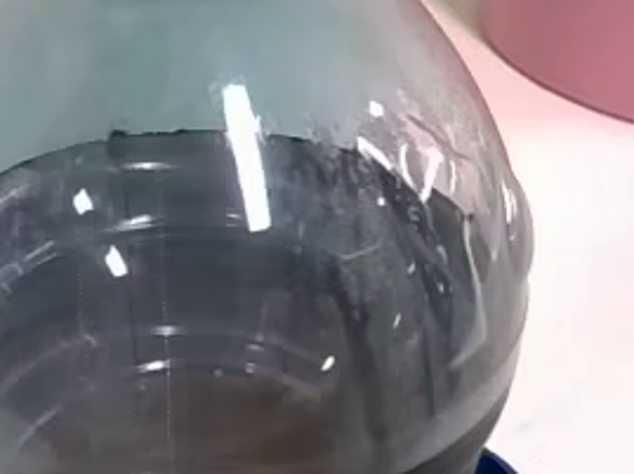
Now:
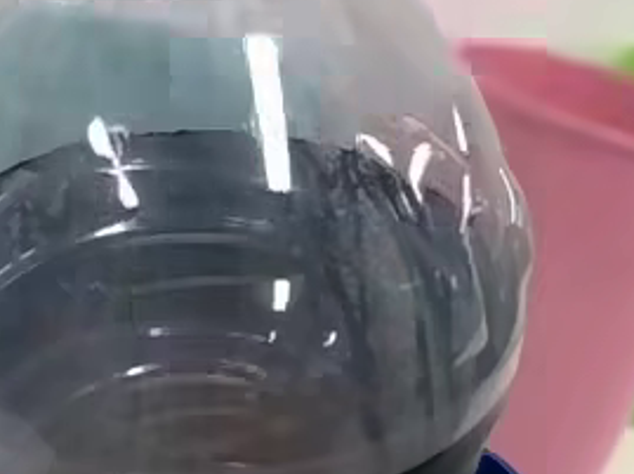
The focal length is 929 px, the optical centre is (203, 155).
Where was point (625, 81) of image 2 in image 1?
out of view
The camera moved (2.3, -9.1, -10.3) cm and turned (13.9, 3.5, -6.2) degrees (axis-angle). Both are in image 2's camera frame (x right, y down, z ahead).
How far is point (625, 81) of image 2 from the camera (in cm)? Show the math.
Same point in image 1: out of view, so can't triangulate
Depth by eye: about 53.6 cm
